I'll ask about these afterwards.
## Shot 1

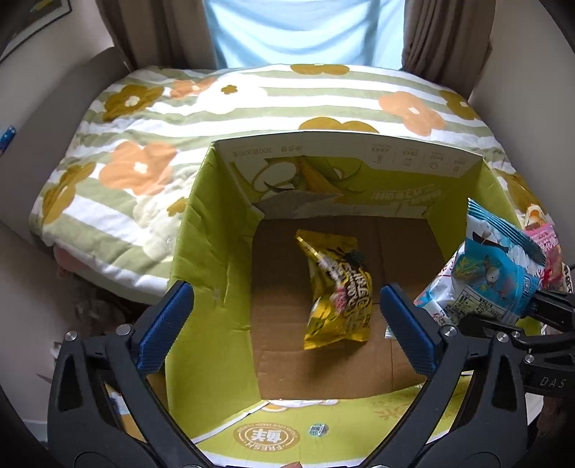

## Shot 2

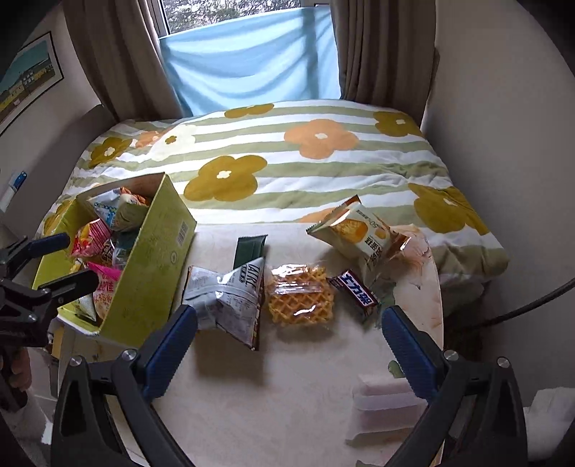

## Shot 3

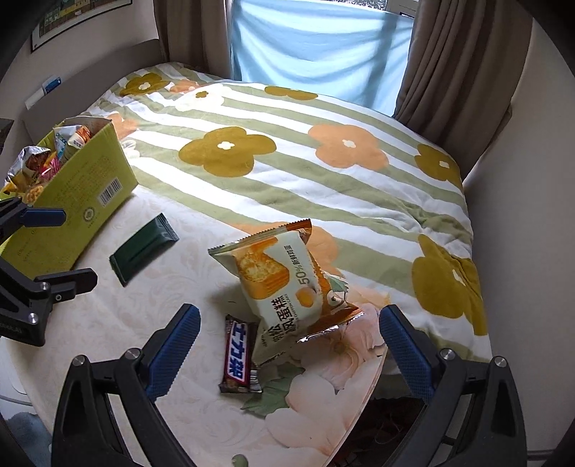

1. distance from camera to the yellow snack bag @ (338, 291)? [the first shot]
Roughly 0.181 m.
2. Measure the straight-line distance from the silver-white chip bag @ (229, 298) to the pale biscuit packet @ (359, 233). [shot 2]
Roughly 0.176 m.
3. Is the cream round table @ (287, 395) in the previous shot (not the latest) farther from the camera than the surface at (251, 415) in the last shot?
Yes.
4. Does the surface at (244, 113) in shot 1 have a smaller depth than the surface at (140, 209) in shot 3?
No.
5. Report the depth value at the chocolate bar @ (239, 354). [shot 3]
Roughly 0.172 m.
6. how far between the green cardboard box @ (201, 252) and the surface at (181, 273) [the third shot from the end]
Roughly 0.032 m.
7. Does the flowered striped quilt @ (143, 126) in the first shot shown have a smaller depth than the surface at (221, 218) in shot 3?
No.
